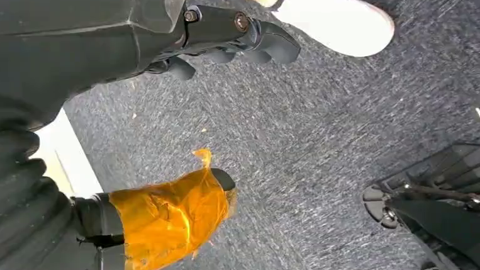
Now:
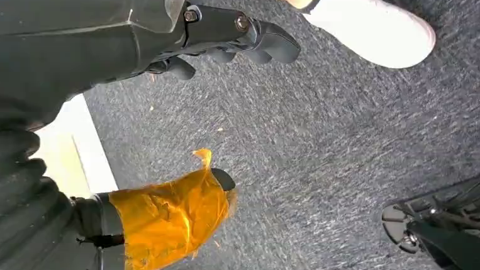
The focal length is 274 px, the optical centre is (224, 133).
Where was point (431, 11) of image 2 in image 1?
[388, 1]
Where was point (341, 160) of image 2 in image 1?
[321, 148]
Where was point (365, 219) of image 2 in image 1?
[348, 202]
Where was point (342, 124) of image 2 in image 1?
[319, 113]
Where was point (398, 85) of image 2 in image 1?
[366, 73]
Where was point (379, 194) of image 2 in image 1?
[358, 177]
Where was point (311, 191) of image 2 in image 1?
[296, 181]
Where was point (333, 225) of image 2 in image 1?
[319, 211]
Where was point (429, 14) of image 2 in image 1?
[387, 4]
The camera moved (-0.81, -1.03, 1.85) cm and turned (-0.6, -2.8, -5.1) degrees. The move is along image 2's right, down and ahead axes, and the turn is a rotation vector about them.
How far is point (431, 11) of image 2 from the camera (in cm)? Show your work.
Match in image 1: (388, 1)
Lens distortion: small
Without the rotation = (388, 1) rotated by (0.6, 2.8, 5.1) degrees = (419, 9)
Disparity in x = 419 - 431 = -12 px
Pixels from centre = 419 - 224 = 195 px
Depth = (focal length * move right - pixels from centre * move ahead) / disparity = (274 * (-0.81) - 195 * 1.85) / (-12) = (-221.94 - 360.75) / (-12) = -582.69 / (-12) = 48.6 cm
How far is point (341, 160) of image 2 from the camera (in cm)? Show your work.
Match in image 1: (321, 148)
Lens distortion: small
Without the rotation = (321, 148) rotated by (0.6, 2.8, 5.1) degrees = (335, 155)
Disparity in x = 335 - 341 = -6 px, too small to triangulate
Depth ≈ 61.1 cm
